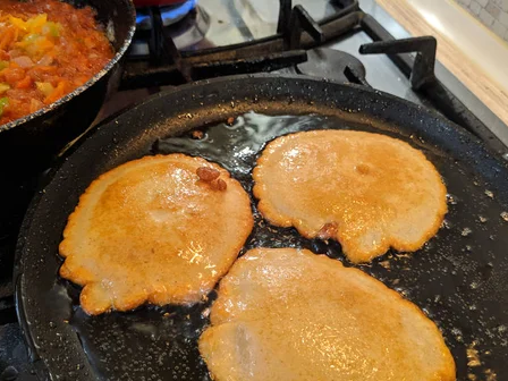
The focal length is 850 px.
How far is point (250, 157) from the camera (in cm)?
46.4
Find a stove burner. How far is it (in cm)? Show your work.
Location: (332, 66)
Edge pixels: (297, 64), (364, 70)
Apparent span = √((364 - 297)² + (70 - 64)²) = 67 px
Actual span ≈ 4.6 cm
Distance = focal length · actual span / apparent span = 850 · 4.6 / 67 = 58.4 cm
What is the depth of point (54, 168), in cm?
42.8
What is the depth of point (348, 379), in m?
0.372
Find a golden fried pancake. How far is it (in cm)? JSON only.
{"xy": [331, 355], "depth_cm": 37.8}
